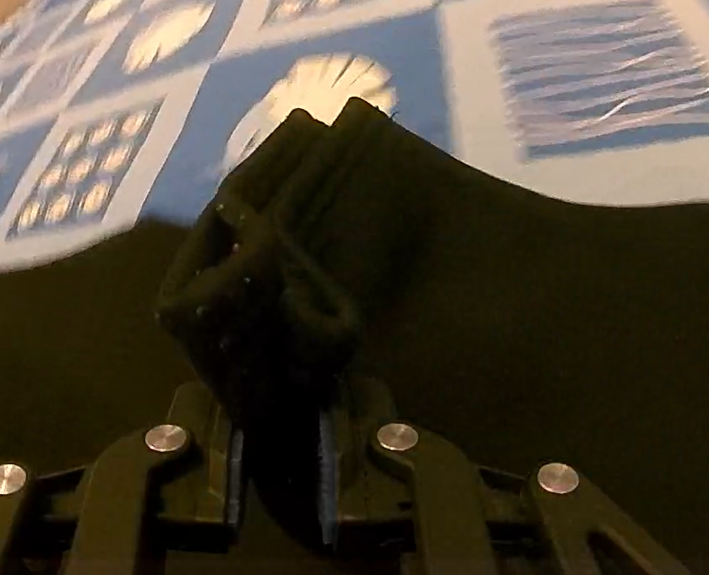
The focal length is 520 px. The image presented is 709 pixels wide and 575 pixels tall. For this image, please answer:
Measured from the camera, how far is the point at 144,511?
0.065 metres

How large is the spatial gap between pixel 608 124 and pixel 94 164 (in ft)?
1.340

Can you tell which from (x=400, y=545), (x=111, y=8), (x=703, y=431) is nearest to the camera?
(x=400, y=545)

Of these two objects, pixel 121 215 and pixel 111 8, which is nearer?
pixel 121 215

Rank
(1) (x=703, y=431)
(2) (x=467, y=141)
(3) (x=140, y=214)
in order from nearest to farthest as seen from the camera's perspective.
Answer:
(1) (x=703, y=431)
(2) (x=467, y=141)
(3) (x=140, y=214)

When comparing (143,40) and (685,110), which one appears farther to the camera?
(143,40)

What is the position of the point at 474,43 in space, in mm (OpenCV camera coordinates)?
(91, -171, 339)

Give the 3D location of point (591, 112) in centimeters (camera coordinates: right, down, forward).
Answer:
(14.2, -9.5, 27.0)

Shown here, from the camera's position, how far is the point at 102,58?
56.3cm

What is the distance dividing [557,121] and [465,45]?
0.359 feet

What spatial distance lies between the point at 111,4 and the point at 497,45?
27.59 inches

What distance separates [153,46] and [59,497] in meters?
0.584

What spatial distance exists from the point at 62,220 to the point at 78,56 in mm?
381

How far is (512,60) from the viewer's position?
316 millimetres

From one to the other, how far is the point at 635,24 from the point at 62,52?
0.763 metres

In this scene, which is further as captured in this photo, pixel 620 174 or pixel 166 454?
pixel 620 174

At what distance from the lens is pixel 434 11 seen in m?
0.379

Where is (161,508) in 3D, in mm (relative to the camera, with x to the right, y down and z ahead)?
(-27, 34, 70)

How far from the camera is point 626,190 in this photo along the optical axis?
0.237 m

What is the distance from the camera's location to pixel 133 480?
7.0 cm

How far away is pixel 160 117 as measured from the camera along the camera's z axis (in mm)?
418

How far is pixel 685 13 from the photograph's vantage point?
0.938 feet

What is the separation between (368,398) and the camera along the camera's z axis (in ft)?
0.312
